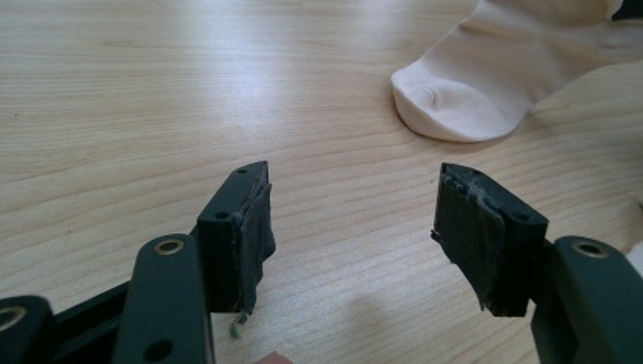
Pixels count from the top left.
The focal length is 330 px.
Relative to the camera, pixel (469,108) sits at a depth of 7.9in.
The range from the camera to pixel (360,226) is 5.5in.
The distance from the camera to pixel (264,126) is 6.5in.
